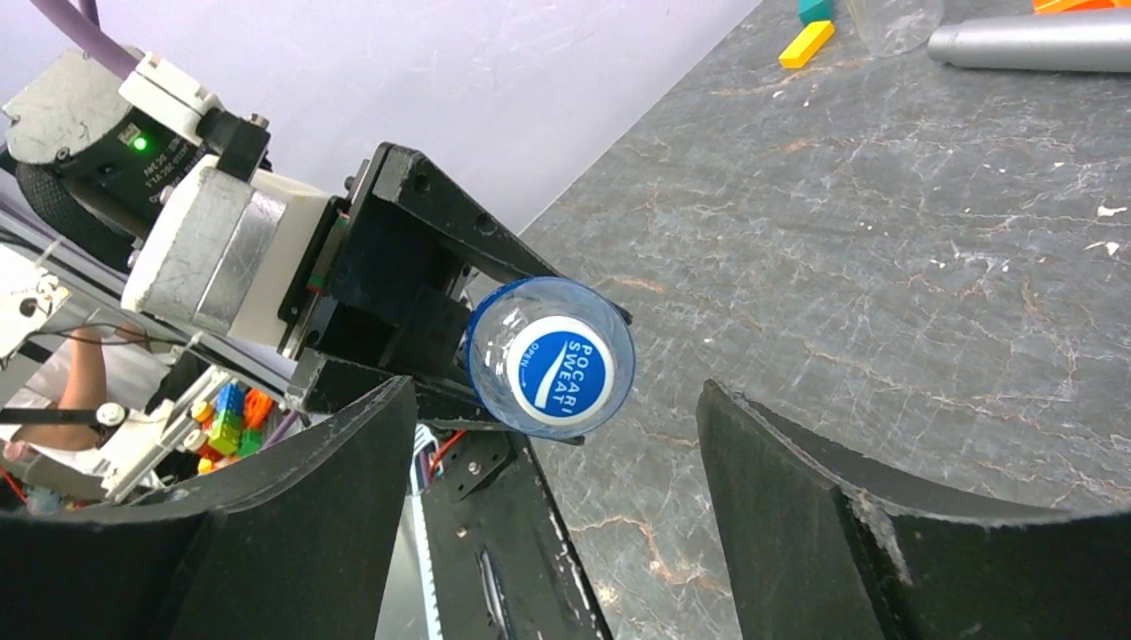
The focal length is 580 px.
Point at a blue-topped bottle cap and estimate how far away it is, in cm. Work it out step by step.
Location: (559, 356)
Opposite edges: (536, 322), (584, 418)
Apparent size = √((584 − 536)² + (418 − 322)²) = 107 px
Physical size ≈ 3.0 cm
Depth = focal length × physical size / apparent size = 580 × 3.0 / 107 = 16.3 cm
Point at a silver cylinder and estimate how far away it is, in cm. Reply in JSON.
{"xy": [1078, 40], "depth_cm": 33.8}
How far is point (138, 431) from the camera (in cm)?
122.6
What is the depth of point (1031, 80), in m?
0.374
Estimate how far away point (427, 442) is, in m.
0.580
